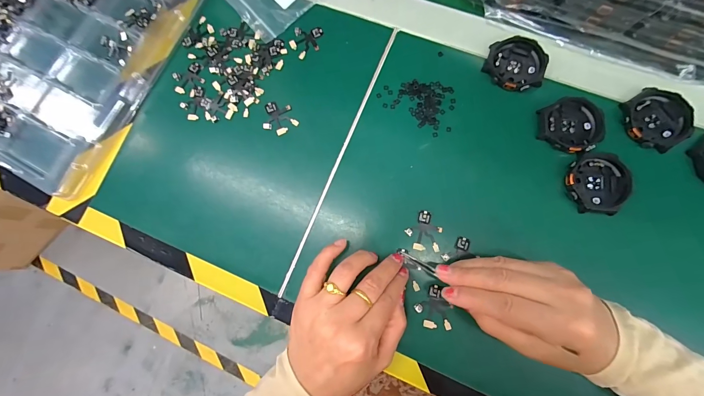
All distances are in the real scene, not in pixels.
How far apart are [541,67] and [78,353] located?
159.5cm

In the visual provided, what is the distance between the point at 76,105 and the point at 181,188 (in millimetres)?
141

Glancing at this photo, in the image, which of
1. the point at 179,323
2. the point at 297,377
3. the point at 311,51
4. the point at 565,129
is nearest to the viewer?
the point at 297,377

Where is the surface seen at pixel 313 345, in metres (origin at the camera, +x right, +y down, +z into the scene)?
(-0.028, 0.106, 0.218)

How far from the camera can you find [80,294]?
1159 mm

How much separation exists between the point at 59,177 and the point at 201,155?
0.139 m

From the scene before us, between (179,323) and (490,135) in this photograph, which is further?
(179,323)

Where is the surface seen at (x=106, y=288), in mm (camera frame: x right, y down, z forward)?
(-919, 338, 1131)

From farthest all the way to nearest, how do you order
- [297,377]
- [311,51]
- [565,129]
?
[311,51], [565,129], [297,377]

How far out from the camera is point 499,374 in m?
0.247

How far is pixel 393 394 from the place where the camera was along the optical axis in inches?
13.76

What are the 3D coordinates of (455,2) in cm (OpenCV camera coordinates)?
(10.6, -20.1, 31.0)

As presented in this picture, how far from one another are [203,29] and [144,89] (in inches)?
3.47

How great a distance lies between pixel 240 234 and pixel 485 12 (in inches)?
12.80

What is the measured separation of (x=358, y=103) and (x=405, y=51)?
0.070m

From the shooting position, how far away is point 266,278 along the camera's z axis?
272 millimetres

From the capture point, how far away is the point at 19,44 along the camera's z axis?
329 mm

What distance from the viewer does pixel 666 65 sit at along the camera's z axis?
0.904 ft

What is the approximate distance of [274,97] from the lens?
11.89 inches

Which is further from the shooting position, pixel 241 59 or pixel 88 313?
pixel 88 313

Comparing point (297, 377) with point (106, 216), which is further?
point (106, 216)

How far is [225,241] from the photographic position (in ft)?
0.924

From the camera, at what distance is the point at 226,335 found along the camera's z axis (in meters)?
1.030
